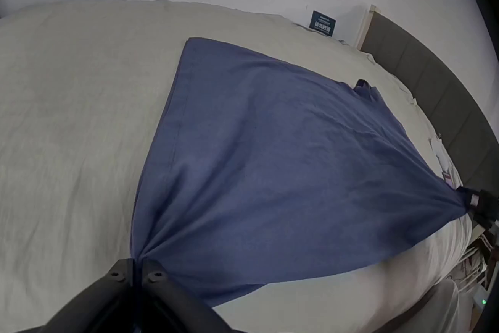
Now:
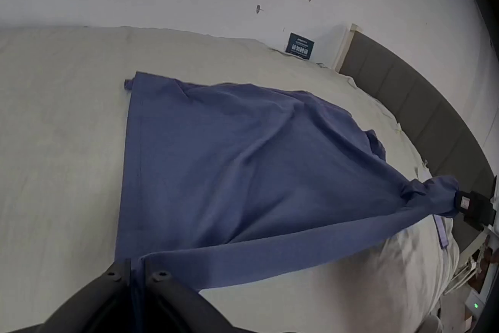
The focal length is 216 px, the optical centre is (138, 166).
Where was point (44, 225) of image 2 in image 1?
[124, 115]
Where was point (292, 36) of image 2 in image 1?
[315, 13]
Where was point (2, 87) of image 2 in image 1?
[63, 39]
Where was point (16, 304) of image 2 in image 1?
[102, 166]
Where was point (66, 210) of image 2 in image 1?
[142, 106]
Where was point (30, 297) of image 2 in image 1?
[115, 160]
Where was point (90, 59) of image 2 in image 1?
[137, 21]
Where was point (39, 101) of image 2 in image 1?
[102, 46]
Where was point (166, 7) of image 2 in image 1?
out of view
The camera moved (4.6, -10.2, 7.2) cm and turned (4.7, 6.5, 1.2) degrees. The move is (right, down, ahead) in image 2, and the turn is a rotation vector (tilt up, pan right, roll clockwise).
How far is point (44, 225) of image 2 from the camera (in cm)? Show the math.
Match in image 1: (124, 115)
Lens distortion: too large to triangulate
Depth by eye: about 20.1 cm
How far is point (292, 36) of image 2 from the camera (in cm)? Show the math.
Match in image 1: (315, 13)
Lens distortion: too large to triangulate
Depth by eye: about 80.4 cm
